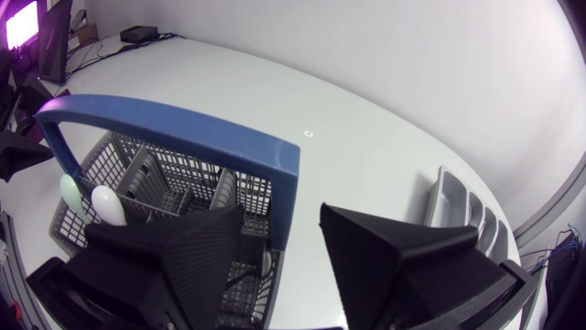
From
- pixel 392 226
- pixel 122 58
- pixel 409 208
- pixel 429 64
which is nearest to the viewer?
pixel 392 226

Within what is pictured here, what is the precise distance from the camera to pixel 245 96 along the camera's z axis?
47.1 centimetres

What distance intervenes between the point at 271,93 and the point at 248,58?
233 millimetres

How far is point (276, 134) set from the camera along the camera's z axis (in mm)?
399

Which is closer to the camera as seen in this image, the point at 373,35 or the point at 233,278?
the point at 233,278

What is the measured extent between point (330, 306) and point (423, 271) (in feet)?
0.737

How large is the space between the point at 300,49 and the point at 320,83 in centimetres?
12.9

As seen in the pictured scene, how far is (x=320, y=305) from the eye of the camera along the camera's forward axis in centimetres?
20.5

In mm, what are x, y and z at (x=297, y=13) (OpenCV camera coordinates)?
(36, -416, 512)

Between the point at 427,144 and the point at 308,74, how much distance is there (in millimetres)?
418

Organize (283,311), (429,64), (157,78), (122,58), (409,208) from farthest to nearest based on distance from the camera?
(122,58), (157,78), (429,64), (409,208), (283,311)

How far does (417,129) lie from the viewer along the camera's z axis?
1.709 feet

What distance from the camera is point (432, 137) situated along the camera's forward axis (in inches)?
21.14

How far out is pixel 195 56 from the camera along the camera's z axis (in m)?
0.607

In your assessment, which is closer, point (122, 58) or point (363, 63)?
point (363, 63)

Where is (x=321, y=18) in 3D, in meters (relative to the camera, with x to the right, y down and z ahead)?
(0.105, -0.384, 0.493)

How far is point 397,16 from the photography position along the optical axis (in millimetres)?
389

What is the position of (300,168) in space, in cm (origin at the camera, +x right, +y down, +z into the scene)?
(2.7, 2.3, 35.2)

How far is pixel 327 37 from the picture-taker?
523 mm

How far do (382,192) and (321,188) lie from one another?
11.7 cm

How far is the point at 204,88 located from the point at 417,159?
0.548m

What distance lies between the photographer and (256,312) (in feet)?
0.613

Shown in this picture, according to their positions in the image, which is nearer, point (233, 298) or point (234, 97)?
point (233, 298)
